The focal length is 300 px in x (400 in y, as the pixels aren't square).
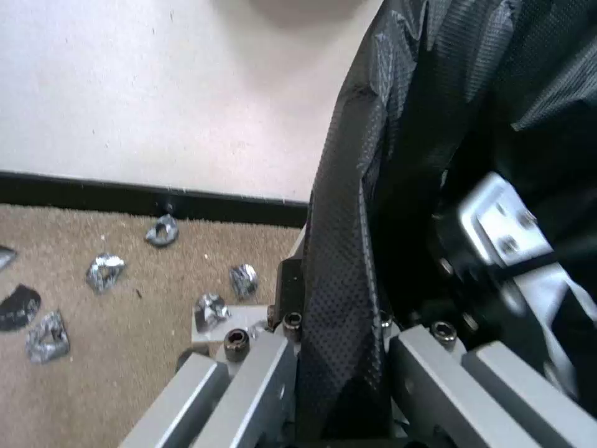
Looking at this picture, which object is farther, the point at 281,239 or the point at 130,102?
the point at 281,239

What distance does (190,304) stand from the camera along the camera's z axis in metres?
0.522

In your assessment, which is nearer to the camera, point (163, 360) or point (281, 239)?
point (163, 360)

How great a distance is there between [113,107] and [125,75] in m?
0.050

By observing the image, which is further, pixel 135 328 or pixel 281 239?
pixel 281 239

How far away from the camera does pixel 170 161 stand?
0.553 meters

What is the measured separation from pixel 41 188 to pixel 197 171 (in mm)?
269

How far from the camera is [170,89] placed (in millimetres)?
483

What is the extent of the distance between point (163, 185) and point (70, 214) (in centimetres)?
17.3

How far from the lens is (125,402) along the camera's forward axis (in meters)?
0.417

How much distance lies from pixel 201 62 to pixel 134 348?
344 mm

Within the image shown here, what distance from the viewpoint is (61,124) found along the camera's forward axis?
48.3cm

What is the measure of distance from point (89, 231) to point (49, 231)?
61 mm

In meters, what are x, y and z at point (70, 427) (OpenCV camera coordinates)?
(-0.291, 0.193, 0.386)

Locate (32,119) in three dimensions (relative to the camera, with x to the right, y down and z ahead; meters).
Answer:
(-0.417, -0.127, 0.472)

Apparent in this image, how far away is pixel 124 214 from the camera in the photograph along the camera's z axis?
586 mm

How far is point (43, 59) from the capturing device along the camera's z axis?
0.430 m

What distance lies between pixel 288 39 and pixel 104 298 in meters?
0.429

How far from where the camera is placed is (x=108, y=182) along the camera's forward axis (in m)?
0.553

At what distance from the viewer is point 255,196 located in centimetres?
62.9

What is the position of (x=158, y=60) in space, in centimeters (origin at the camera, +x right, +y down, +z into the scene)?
(-21.0, -19.0, 45.6)
